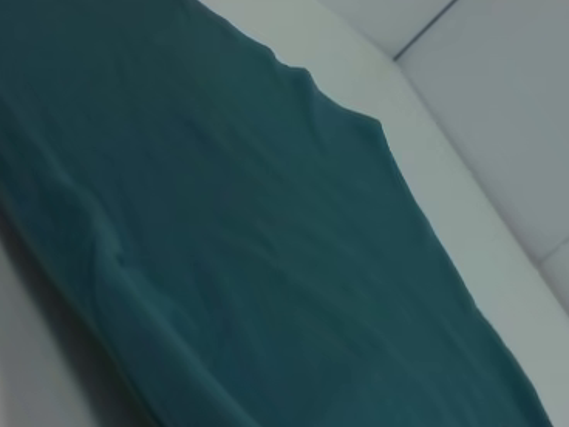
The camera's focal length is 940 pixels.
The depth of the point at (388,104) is 110.9 cm.
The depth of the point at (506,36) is 125.3 cm.
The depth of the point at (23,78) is 44.4 cm.
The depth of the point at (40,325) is 32.9 cm.
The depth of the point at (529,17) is 123.8 cm.
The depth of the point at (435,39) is 132.4 cm.
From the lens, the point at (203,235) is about 47.1 cm away.
